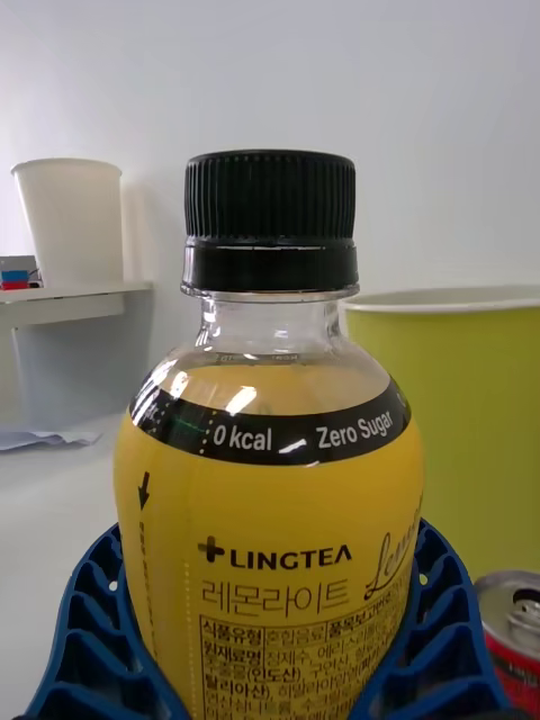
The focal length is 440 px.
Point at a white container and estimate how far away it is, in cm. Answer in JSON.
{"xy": [73, 218], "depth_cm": 84.1}
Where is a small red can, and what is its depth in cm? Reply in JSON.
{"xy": [509, 609], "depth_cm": 19.3}
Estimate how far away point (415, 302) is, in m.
0.429
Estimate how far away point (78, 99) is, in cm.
90.1
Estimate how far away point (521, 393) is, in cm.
27.3
